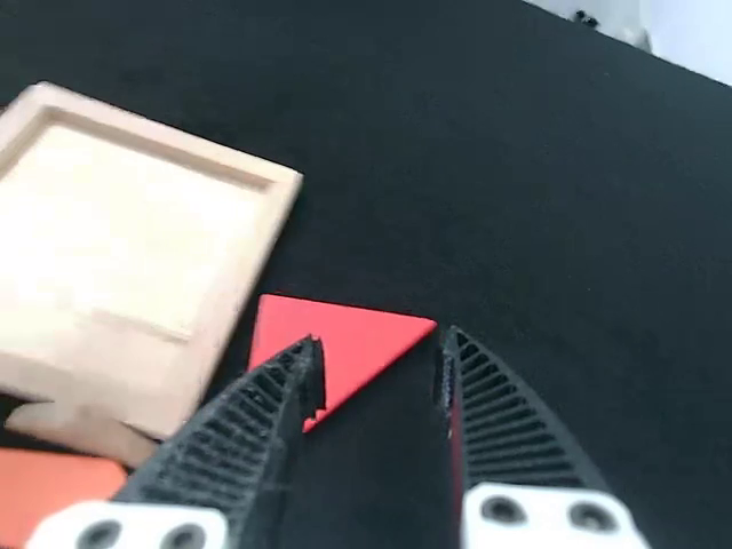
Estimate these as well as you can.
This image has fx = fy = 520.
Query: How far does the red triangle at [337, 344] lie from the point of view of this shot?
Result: 18.9 centimetres.
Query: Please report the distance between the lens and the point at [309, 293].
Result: 20.5 centimetres.
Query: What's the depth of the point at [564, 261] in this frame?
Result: 24.4 centimetres.
